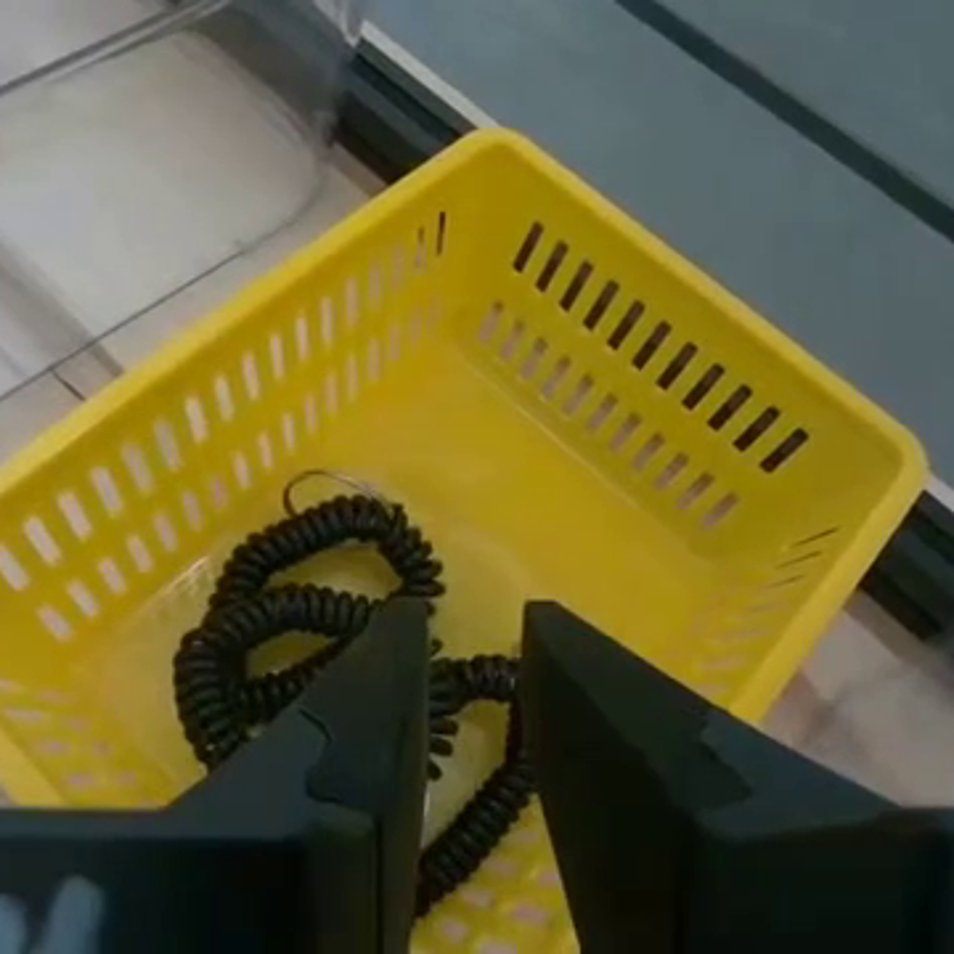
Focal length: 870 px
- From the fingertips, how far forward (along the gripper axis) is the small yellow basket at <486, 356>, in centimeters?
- About 11.7 centimeters, forward only.
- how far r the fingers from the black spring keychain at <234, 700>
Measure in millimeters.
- Distance is 69 millimeters.
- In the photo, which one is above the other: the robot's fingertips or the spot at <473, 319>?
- The spot at <473, 319> appears above the robot's fingertips in the photo.
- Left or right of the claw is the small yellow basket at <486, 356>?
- I'd say right.
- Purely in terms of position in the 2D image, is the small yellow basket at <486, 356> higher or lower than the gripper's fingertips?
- The small yellow basket at <486, 356> is higher in the 2D image.
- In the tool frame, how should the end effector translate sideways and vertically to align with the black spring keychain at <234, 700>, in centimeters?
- You'd move 4.0 centimeters to the left and 3.9 centimeters down.
